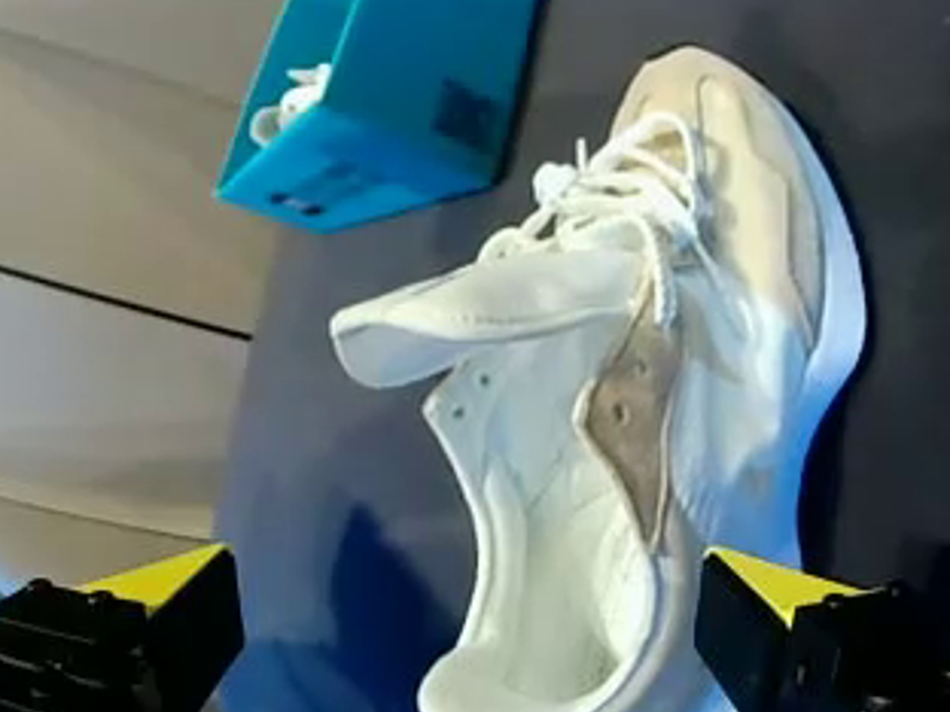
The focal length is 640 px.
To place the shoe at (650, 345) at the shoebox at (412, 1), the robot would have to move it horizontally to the left in the image.
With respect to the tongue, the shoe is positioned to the right in the frame.
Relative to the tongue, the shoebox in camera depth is farther.
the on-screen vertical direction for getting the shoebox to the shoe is down
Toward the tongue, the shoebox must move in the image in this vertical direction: down.
